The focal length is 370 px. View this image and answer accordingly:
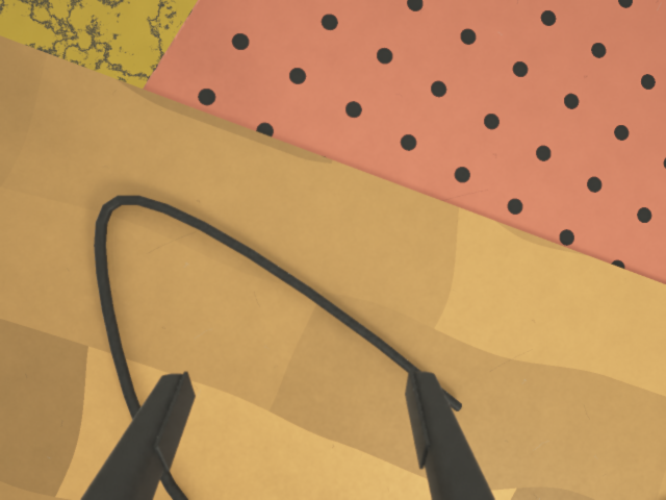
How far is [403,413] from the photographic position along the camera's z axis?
166mm

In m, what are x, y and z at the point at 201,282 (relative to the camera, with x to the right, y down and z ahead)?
(-0.058, 0.014, 0.160)

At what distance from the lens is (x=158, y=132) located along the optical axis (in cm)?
16.0

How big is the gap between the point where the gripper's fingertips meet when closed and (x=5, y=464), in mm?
140

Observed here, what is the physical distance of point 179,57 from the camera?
0.536 feet

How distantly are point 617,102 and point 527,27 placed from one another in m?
0.058

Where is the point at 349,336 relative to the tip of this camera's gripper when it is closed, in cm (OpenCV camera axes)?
(1.8, -0.2, 5.2)

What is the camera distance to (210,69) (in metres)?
0.164

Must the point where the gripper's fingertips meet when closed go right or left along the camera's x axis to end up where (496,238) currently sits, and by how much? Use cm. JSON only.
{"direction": "right", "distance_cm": 8.7}

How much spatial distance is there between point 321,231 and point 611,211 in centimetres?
14.2

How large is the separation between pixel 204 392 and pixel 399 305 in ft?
0.307

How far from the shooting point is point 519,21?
0.177m

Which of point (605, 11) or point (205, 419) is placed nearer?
point (205, 419)

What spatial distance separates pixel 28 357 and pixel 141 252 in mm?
63

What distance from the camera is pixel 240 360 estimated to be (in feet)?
0.527

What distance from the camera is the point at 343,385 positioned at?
0.538ft

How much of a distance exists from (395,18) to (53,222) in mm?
178

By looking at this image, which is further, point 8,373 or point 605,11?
point 605,11

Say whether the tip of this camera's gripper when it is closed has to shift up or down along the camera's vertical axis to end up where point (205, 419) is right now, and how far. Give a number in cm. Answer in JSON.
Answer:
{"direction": "down", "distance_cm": 3.2}

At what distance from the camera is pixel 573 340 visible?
0.569ft

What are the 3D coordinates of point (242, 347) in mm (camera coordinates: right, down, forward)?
(-40, 43, 161)

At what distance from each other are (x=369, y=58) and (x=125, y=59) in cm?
117.0

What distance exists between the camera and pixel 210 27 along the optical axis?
0.540ft

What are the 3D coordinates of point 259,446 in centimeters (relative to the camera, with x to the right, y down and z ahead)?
(-3.2, 8.6, 16.0)
